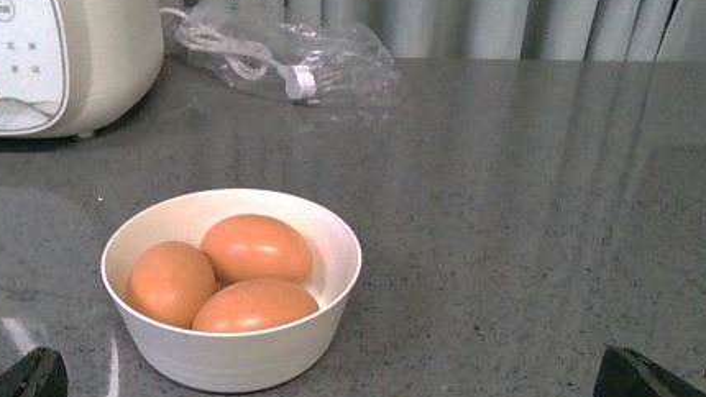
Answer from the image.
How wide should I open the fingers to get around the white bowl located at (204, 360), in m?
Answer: 0.109 meters
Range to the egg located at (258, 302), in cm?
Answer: 27.6 centimeters
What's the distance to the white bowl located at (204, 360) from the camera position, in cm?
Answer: 26.5 centimeters
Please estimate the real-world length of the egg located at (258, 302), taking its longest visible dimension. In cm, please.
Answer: 5.0 centimeters
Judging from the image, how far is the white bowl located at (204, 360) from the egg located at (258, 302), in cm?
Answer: 3.3 centimeters
